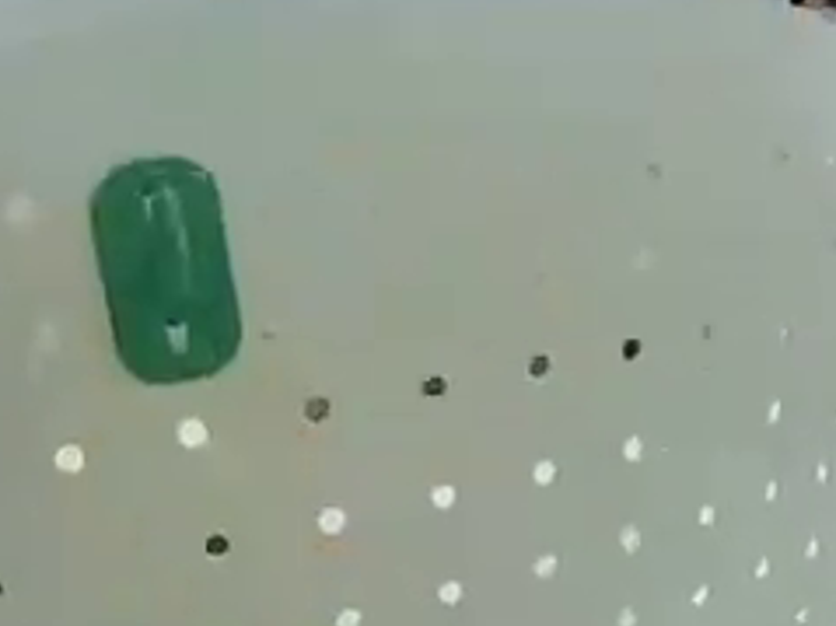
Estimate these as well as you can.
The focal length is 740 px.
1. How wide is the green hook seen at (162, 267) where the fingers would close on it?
approx. 2.7 centimetres
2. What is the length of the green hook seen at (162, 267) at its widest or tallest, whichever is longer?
approx. 4.5 centimetres
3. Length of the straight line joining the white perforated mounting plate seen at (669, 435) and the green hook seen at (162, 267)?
approx. 13.1 centimetres
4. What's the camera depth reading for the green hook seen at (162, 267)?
approx. 14.1 centimetres
